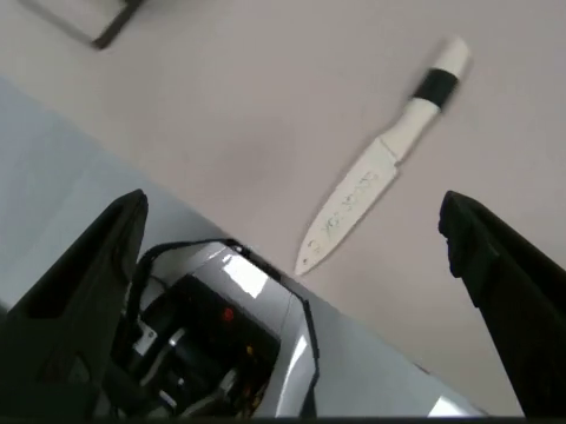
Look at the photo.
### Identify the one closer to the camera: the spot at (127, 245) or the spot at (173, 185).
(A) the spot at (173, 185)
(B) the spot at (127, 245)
(B)

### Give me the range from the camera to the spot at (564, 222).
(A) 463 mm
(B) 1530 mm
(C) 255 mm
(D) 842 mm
(C)

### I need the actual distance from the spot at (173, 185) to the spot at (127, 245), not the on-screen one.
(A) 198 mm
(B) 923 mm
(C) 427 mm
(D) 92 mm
(A)

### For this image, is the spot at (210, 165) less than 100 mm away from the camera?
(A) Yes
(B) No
(B)

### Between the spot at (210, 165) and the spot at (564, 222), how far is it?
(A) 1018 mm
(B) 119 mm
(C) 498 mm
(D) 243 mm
(D)

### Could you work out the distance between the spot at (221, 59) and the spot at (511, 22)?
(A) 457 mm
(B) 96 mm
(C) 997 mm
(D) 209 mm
(D)

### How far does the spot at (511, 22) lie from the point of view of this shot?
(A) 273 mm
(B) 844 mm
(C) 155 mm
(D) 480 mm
(A)

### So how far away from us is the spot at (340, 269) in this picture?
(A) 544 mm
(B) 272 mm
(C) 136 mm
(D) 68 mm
(B)

